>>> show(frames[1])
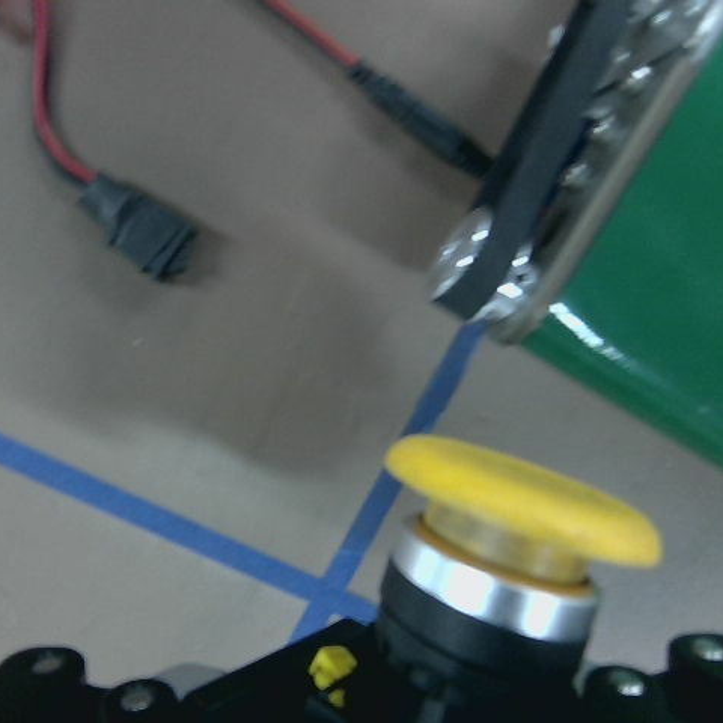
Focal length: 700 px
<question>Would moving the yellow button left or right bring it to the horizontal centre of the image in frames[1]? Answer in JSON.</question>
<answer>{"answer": "left"}</answer>
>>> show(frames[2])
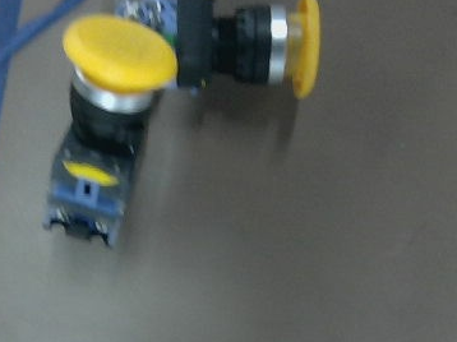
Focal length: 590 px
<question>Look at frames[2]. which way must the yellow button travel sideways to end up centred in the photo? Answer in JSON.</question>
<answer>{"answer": "right"}</answer>
